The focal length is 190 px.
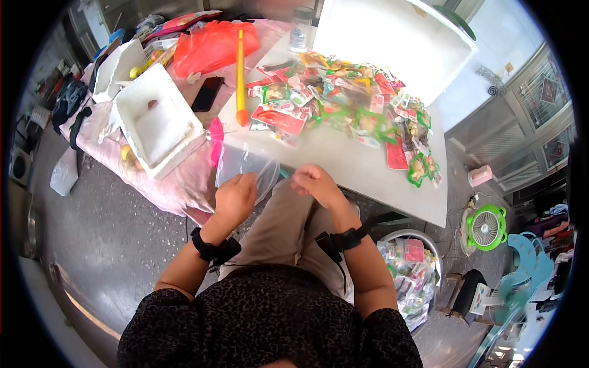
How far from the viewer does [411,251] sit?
72.5 cm

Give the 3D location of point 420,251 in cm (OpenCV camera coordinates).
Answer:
(61.5, 33.1, 73.7)

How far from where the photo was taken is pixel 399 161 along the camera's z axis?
0.51 m

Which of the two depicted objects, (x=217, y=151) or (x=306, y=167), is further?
(x=217, y=151)

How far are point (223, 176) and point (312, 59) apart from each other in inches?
19.35

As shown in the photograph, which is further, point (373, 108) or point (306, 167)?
point (373, 108)

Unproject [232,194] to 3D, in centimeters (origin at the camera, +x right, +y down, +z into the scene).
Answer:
(-11.1, 1.8, 31.5)

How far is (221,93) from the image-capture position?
0.57m

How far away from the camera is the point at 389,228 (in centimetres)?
94.1

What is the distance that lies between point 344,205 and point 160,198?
1.692 ft

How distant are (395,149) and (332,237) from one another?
351 millimetres

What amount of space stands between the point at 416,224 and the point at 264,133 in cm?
107.1

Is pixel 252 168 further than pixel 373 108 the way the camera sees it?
No

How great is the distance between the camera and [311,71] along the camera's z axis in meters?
0.54

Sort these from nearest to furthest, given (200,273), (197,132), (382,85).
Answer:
(200,273)
(197,132)
(382,85)

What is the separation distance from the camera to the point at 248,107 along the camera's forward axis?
0.49 meters

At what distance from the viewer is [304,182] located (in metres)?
0.37

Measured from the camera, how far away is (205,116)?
1.721 feet

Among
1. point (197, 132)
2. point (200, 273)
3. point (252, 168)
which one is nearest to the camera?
point (200, 273)

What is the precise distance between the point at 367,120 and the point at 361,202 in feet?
1.91

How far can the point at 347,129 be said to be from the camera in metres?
0.49

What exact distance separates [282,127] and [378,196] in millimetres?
318

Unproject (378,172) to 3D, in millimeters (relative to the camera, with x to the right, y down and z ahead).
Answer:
(234, -35, 498)
